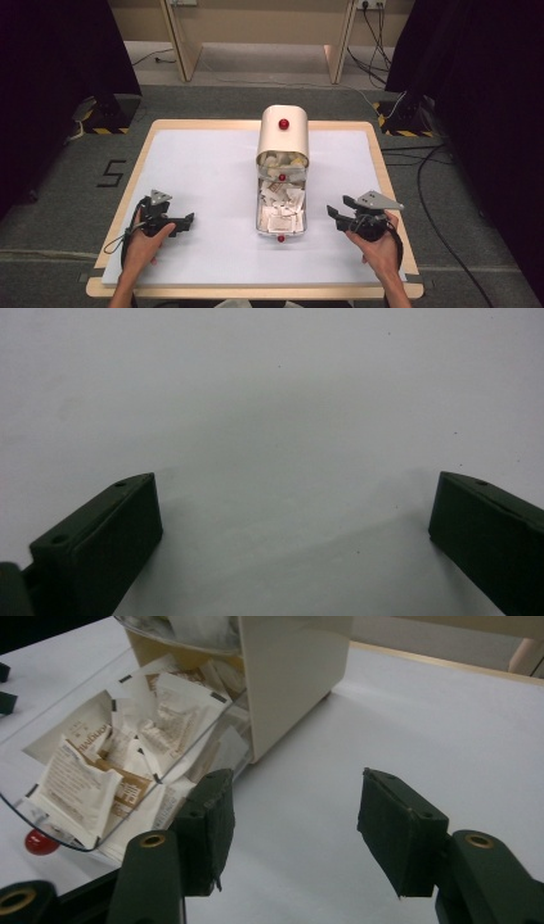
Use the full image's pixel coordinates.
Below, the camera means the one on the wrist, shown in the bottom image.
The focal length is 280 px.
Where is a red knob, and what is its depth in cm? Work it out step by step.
Position in the image: (40, 842)
Edge pixels: (25, 836), (51, 851)
Size in the image = sqrt((51 - 25)**2 + (851 - 836)**2) = 30 px
Real size ~ 1.6 cm
Distance = focal length * real size / size in the image = 280 * 1.6 / 30 = 14.9 cm
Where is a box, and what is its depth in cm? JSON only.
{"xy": [289, 674], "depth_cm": 20.3}
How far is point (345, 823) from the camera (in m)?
0.201
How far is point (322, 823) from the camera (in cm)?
20.1
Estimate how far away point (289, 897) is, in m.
0.167
